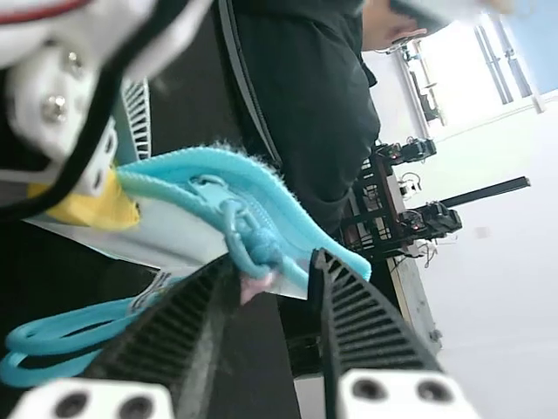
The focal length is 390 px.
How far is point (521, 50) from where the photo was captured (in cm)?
281.3

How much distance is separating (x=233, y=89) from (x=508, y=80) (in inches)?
116.20

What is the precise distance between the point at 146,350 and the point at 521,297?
10.219 ft

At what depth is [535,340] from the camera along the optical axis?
8.607 ft

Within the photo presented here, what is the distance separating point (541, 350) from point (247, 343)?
2.906 m

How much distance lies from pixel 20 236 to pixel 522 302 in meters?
3.068

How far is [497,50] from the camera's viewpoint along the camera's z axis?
2897mm

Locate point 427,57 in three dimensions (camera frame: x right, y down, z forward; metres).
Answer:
(1.121, -1.211, 3.135)

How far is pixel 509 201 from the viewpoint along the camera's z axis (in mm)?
2758

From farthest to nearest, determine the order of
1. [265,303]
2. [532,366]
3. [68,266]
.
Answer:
[532,366], [265,303], [68,266]

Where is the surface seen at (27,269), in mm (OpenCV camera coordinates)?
(-158, 36, 241)

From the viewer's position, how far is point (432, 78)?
310.7 cm

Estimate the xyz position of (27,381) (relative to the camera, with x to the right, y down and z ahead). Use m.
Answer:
(-0.129, 0.085, 0.195)

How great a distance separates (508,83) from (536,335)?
1767 millimetres

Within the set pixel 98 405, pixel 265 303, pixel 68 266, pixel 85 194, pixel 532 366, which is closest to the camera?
pixel 98 405

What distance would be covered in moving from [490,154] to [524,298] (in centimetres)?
102.5

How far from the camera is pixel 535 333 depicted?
2.629 metres

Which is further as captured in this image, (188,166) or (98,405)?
(188,166)

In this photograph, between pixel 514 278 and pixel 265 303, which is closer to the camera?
pixel 265 303

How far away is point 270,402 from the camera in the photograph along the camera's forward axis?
416 mm

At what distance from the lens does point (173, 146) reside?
401mm

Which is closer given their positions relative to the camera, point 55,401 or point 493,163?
point 55,401

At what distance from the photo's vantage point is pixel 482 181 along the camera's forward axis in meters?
2.839
